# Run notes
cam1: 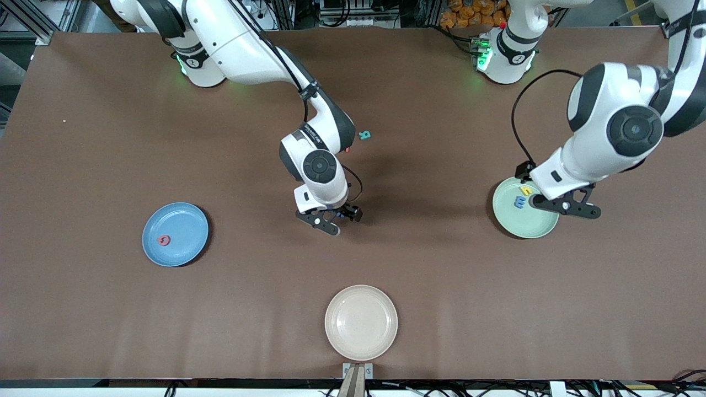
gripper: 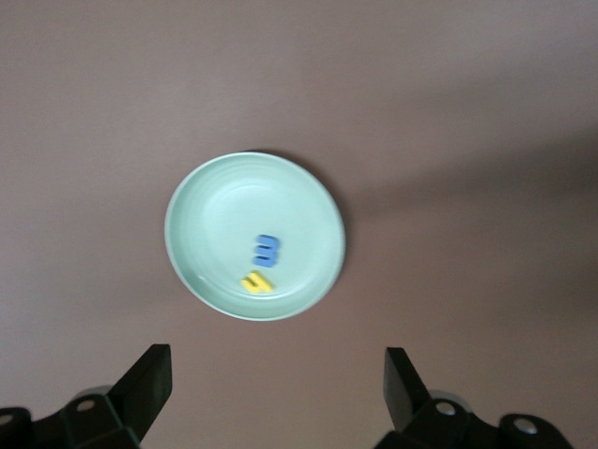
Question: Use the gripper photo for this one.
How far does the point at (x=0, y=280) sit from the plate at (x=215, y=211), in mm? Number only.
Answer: 320

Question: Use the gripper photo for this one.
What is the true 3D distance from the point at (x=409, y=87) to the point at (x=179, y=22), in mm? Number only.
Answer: 238

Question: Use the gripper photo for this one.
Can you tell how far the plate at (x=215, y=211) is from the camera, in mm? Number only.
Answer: 415

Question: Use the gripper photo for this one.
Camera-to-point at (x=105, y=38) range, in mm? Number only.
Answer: 369

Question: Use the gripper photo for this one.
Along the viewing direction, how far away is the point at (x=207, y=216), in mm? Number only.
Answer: 417

